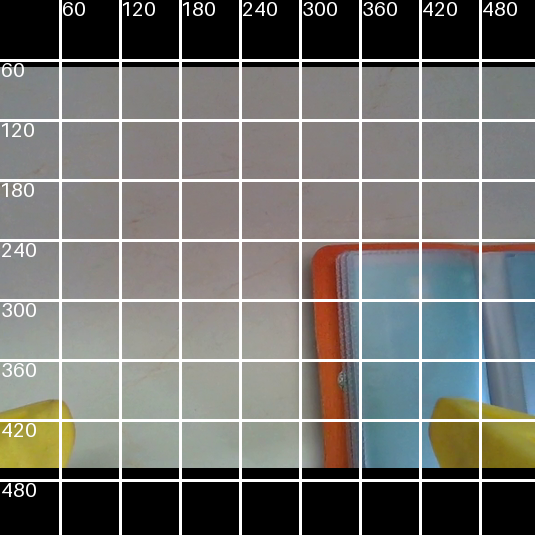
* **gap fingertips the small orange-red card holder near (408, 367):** 7.1 centimeters
